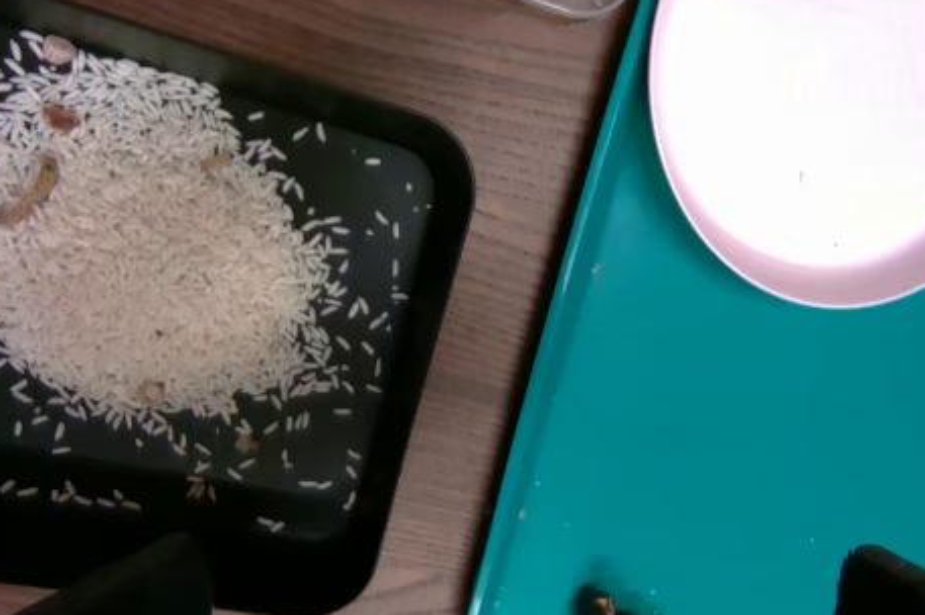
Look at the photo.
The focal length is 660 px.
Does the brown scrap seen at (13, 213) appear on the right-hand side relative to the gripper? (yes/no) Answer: No
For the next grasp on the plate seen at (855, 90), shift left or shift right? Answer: Right
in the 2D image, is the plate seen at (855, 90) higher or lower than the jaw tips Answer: Higher
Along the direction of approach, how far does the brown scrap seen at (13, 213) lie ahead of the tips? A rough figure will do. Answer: Roughly 15 cm
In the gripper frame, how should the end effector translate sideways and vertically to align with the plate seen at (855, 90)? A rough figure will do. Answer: 14 cm right; 4 cm up
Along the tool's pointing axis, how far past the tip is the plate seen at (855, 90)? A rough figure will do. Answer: Roughly 23 cm
